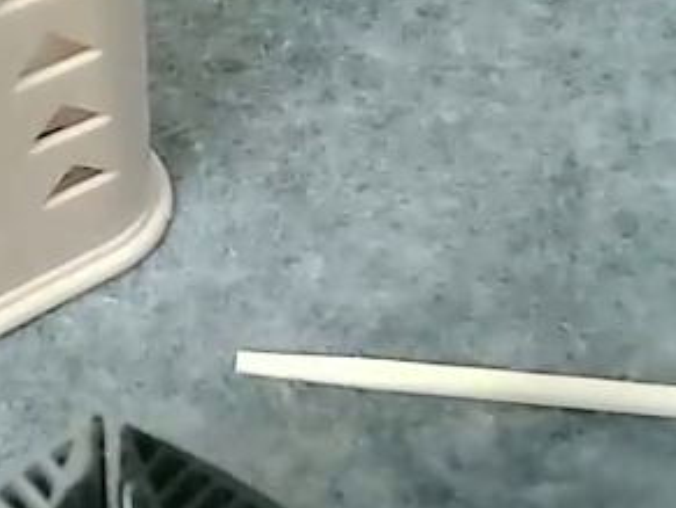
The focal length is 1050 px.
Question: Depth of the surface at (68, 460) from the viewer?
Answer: 0.12 m.

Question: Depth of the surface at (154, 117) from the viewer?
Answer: 0.21 m.

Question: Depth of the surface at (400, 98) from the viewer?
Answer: 0.21 m.

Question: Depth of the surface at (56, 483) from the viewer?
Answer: 0.11 m.

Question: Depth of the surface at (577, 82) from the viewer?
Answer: 0.22 m.

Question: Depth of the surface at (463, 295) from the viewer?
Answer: 0.20 m.

